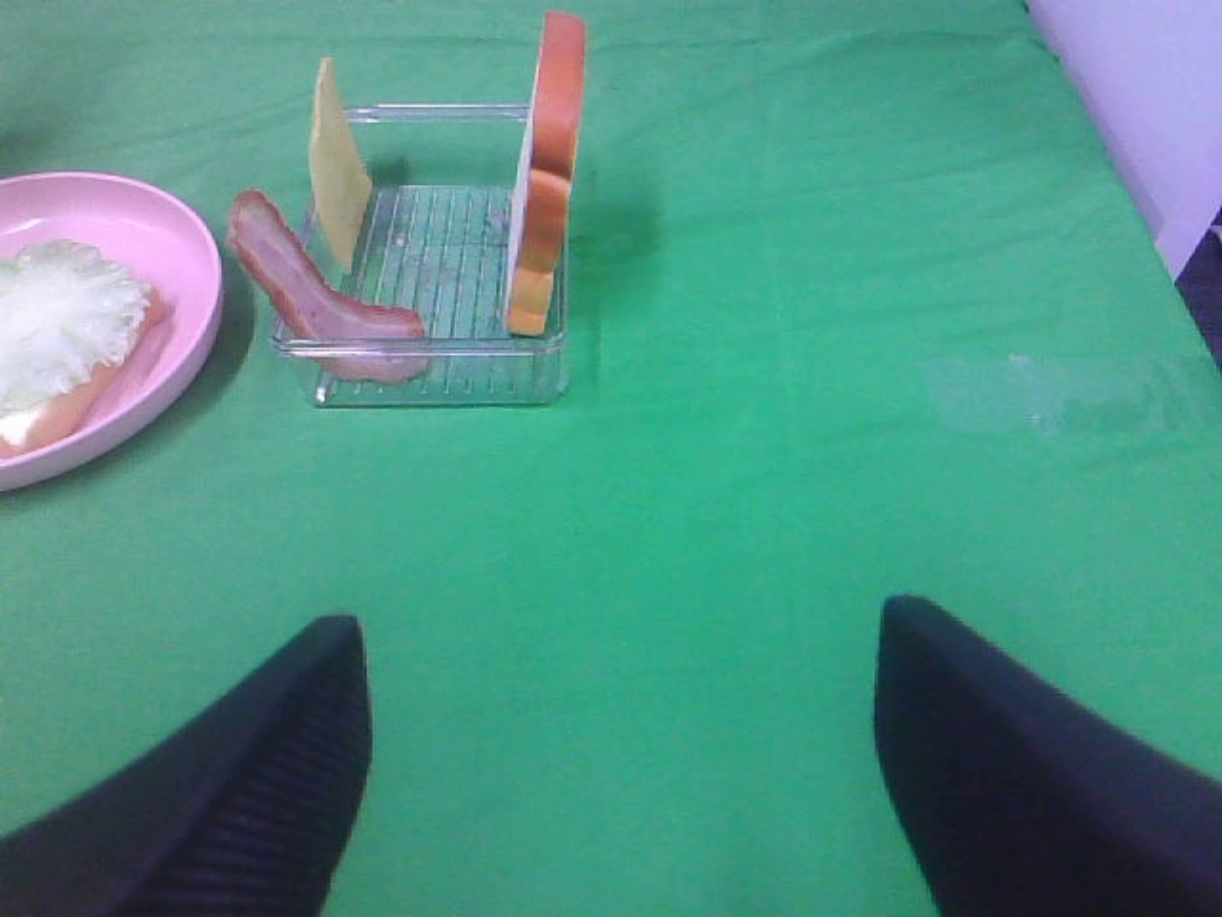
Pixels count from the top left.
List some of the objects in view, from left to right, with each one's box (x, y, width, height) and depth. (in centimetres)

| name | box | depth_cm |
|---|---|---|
| pink plate | [0, 172, 221, 317] | 52.8 |
| white shredded food | [0, 241, 151, 172] | 46.6 |
| orange foam strip | [508, 11, 78, 323] | 40.9 |

